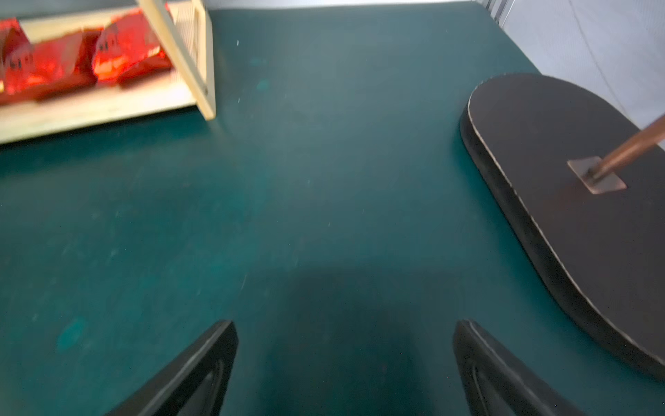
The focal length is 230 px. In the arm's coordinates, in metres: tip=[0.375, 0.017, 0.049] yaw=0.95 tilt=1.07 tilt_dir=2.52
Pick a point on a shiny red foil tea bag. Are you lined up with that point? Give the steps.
Shiny red foil tea bag: pixel (130, 54)
Going straight down, the gripper lands at: (337, 346)
Gap right in the image ≈ -0.189 m
Gap up in the image ≈ 0.209 m
Image right, in the arm's axes = (cos(yaw), sin(yaw)) = (cos(0.95), sin(0.95)) = (0.582, 0.813)
Image up, in the arm's axes = (-sin(yaw), cos(yaw)) = (-0.813, 0.582)
Move = gap right × image right + gap up × image up = -0.189 × (0.582, 0.813) + 0.209 × (-0.813, 0.582) = (-0.280, -0.032) m
Target = tip + move = (0.375, 0.017) + (-0.280, -0.032) = (0.095, -0.015) m
Distance to move = √((-0.280)² + (-0.032)²) = 0.282 m
Lined up (within 0.02 m)? 0.282 ≥ 0.02, so no
